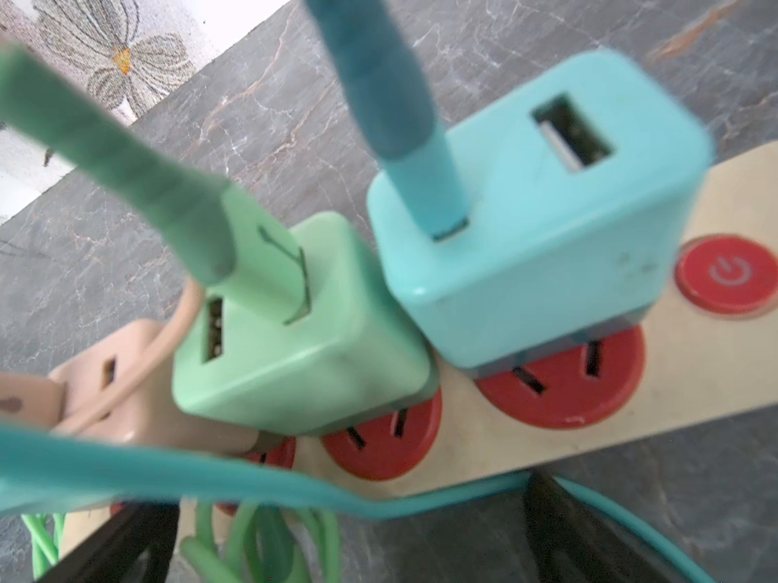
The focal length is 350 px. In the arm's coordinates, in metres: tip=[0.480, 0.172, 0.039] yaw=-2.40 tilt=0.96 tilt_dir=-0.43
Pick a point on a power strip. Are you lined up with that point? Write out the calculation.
Power strip: at (727, 374)
Spot straight below the gripper: (380, 491)
Gap right in the image ≈ 0.094 m
Gap up in the image ≈ 0.028 m
Image right, in the arm's axes = (cos(yaw), sin(yaw)) = (cos(-2.40), sin(-2.40)) = (-0.737, -0.675)
Image up, in the arm's axes = (-sin(yaw), cos(yaw)) = (0.675, -0.737)
Move = gap right × image right + gap up × image up = 0.094 × (-0.737, -0.675) + 0.028 × (0.675, -0.737) = (-0.050, -0.084) m
Target = tip + move = (0.480, 0.172) + (-0.050, -0.084) = (0.430, 0.088) m
Distance to move = √((-0.050)² + (-0.084)²) = 0.098 m
Lined up (within 0.02 m)? 0.098 ≥ 0.02, so no
